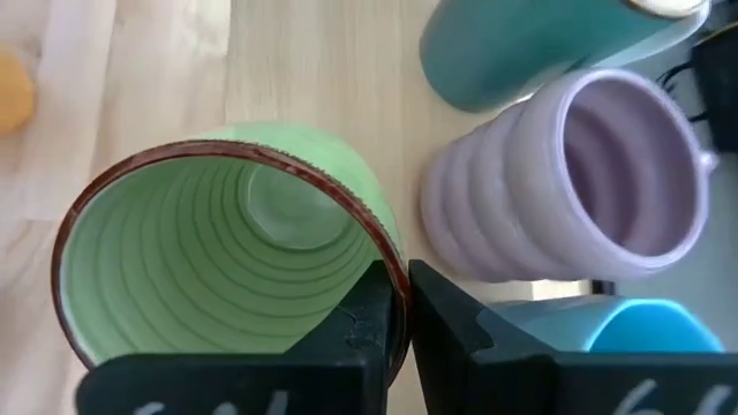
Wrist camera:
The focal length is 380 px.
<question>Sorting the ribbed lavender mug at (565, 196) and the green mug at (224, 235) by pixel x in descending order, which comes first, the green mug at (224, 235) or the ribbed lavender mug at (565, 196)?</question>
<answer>the ribbed lavender mug</answer>
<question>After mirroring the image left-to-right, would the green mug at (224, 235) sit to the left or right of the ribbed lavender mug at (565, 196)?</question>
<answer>right</answer>
